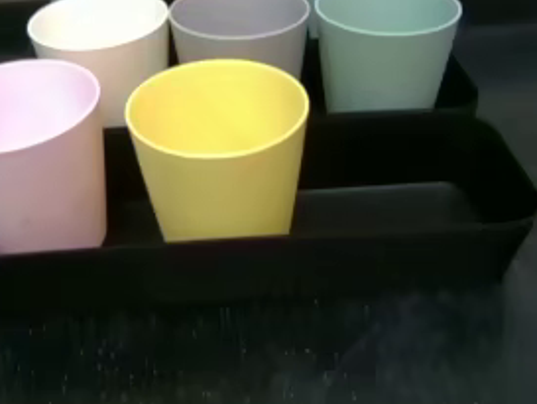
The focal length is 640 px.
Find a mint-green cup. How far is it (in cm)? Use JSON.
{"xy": [388, 16], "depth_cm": 36.4}
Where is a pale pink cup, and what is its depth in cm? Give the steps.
Position in the image: (10, 119)
Opposite edges: (6, 63), (18, 251)
Span in the image = √((18 − 6)² + (251 − 63)²) = 188 px
Actual span ≈ 8.8 cm
Depth = focal length × actual span ÷ span in the image = 640 × 8.8 ÷ 188 = 30.0 cm
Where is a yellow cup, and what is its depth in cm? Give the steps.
Position in the image: (217, 109)
Opposite edges: (213, 59), (226, 236)
Span in the image = √((226 − 213)² + (236 − 59)²) = 177 px
Actual span ≈ 8.1 cm
Depth = focal length × actual span ÷ span in the image = 640 × 8.1 ÷ 177 = 29.3 cm
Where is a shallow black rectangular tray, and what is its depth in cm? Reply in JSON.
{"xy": [417, 196], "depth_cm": 34.4}
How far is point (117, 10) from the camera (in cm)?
37.3
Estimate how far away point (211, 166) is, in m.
0.241
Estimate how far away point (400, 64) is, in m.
0.323
